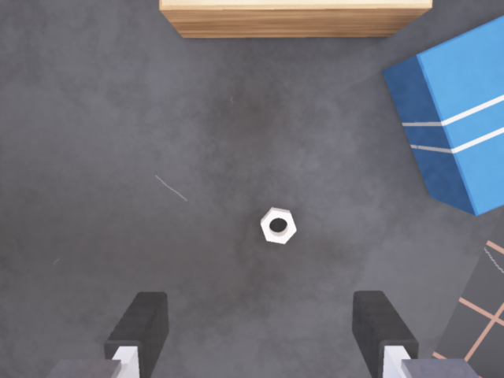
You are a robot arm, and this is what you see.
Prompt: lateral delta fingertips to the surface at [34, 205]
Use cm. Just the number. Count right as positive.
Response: -12.1

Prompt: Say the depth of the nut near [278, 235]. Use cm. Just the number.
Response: 20.8

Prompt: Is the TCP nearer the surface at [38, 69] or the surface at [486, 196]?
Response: surface at [486, 196]

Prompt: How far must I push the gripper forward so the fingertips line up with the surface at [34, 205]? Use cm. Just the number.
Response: 8.3

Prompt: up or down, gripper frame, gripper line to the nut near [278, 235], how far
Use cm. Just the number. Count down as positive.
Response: -0.3

